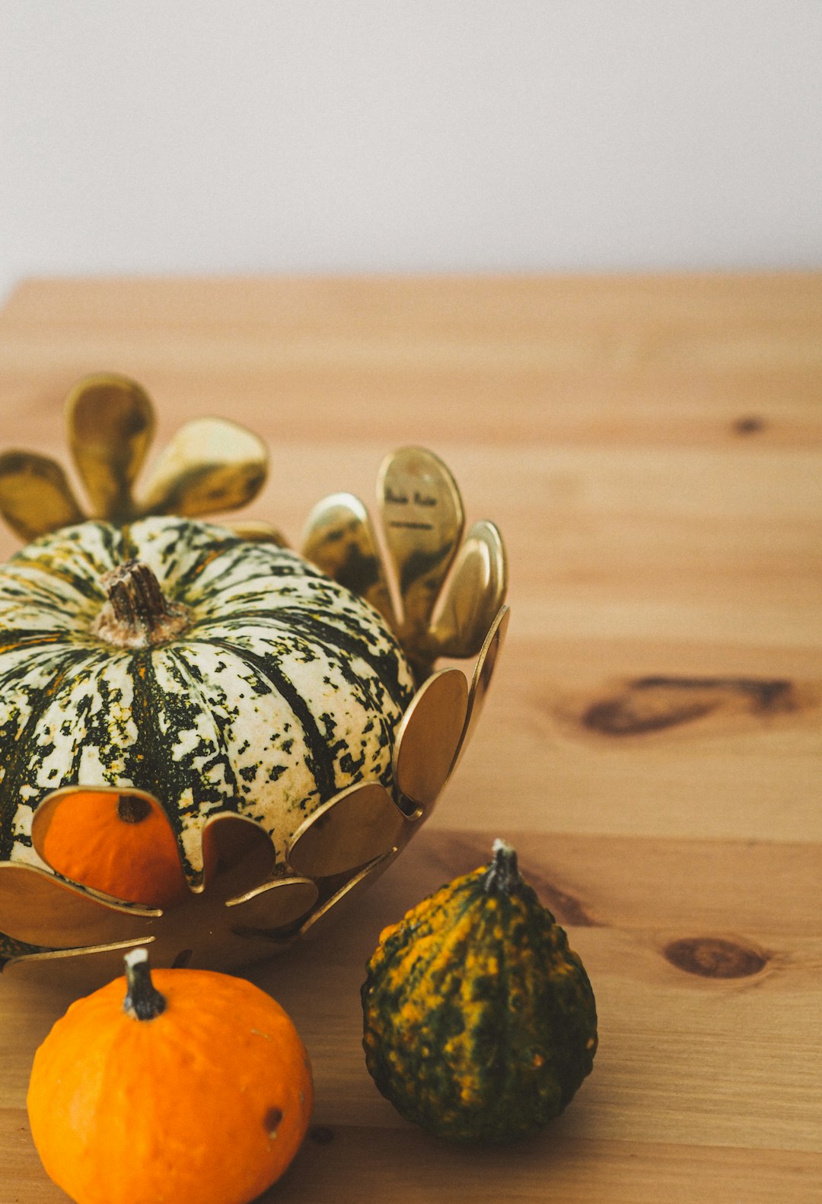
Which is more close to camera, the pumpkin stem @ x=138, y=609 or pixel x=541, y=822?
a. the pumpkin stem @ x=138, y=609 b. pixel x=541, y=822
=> a. the pumpkin stem @ x=138, y=609
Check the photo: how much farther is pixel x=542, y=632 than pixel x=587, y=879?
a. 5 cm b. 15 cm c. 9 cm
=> b. 15 cm
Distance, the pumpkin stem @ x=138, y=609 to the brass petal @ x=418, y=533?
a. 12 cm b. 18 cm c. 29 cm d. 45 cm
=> a. 12 cm
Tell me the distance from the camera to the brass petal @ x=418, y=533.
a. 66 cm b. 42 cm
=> a. 66 cm
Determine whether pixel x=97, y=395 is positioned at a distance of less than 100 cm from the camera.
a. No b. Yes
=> b. Yes
